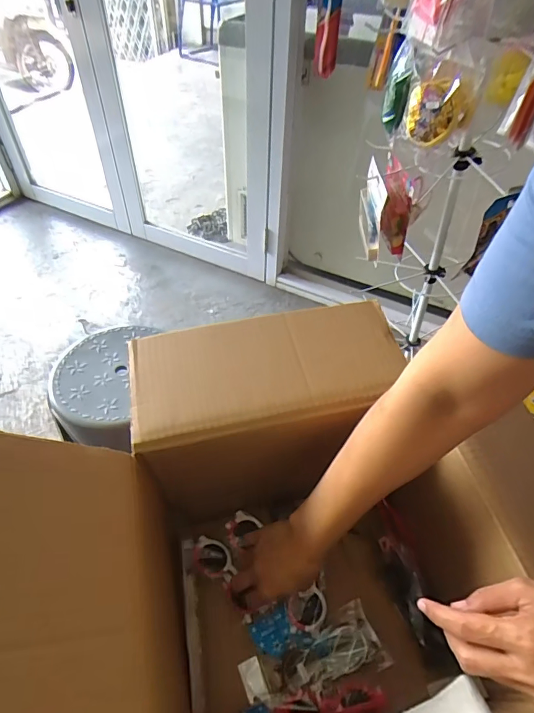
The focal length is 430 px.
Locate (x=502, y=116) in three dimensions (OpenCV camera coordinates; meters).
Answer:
(0.438, -0.446, 0.804)

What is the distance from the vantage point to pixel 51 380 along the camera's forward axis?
86.0 cm

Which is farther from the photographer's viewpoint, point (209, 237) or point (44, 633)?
point (209, 237)

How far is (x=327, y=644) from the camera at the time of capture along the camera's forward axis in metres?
0.52

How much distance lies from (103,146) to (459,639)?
2.21 metres

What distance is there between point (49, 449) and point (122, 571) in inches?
4.63

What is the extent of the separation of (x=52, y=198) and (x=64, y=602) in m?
2.30

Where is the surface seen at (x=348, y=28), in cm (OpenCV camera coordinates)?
(22.3, -90.0, 118.3)

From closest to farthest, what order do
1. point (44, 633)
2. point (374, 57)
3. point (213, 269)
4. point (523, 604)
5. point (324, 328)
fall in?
point (44, 633)
point (523, 604)
point (324, 328)
point (374, 57)
point (213, 269)

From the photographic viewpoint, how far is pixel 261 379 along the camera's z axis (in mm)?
485

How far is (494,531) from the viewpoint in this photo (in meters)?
0.40

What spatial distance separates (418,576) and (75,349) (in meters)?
0.77

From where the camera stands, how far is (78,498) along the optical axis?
14.24 inches

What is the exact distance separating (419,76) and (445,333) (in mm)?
546

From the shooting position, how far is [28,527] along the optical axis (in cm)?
32.1

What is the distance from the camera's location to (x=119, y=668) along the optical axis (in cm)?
30.3

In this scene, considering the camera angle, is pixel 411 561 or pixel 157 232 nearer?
pixel 411 561

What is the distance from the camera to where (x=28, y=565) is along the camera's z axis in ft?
1.00

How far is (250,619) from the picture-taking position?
54.0 centimetres

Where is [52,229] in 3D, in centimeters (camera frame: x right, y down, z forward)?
(-105.6, -62.8, 212.8)

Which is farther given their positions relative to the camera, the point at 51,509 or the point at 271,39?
the point at 271,39

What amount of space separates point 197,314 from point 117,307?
1.106 feet

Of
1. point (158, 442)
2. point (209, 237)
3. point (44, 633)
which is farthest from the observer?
point (209, 237)
